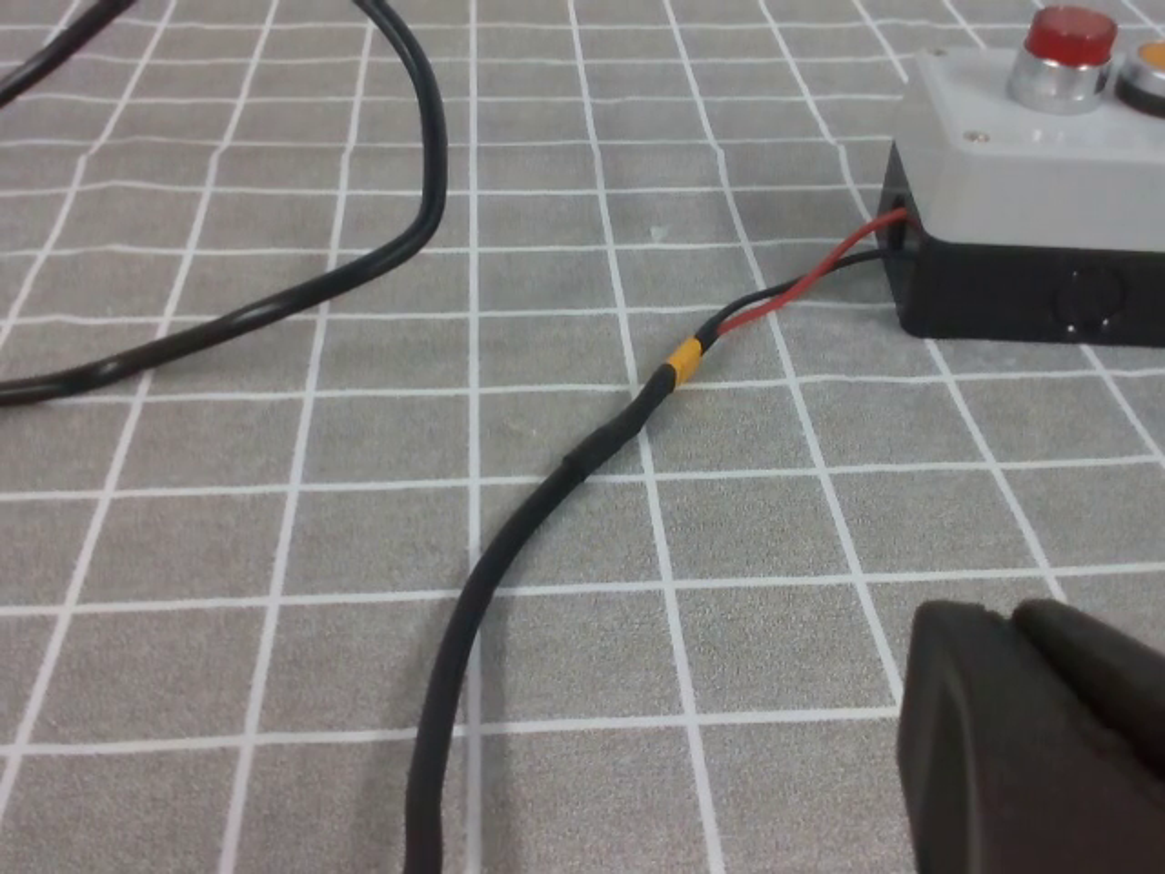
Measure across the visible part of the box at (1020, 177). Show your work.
Real size ~ 8.8 cm
Endpoints: (1020, 46), (1020, 341)
Size in the image = 341 - 46 = 295 px
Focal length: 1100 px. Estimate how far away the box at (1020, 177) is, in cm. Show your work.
Depth = focal length * real size / size in the image = 1100 * 8.8 / 295 = 32.8 cm
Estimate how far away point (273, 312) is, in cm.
32.6
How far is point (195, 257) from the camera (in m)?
0.387
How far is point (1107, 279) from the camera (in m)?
0.339
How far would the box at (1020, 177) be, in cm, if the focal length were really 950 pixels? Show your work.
Depth = focal length * real size / size in the image = 950 * 8.8 / 295 = 28.3 cm
